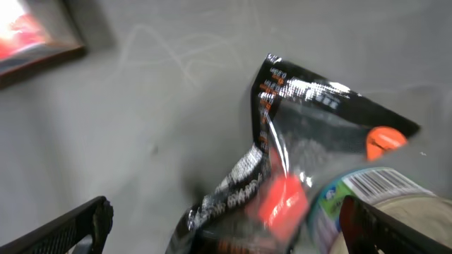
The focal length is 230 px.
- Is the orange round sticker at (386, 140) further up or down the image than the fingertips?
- In the image, the orange round sticker at (386, 140) appears further up.
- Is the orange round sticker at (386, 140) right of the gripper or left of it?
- In this image, the orange round sticker at (386, 140) sits on the gripper's right.
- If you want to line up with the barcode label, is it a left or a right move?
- To bring the tool in line with the barcode label, nudge it right.
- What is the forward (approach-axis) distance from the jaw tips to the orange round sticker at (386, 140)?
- The fingertips would draw level with the orange round sticker at (386, 140) after a forward move of 40mm.
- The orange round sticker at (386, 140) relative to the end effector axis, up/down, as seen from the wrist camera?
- On the wrist cam picture, the orange round sticker at (386, 140) is away from where the fingers aim, vertically, by 10mm up.
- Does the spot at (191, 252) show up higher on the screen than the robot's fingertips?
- No.
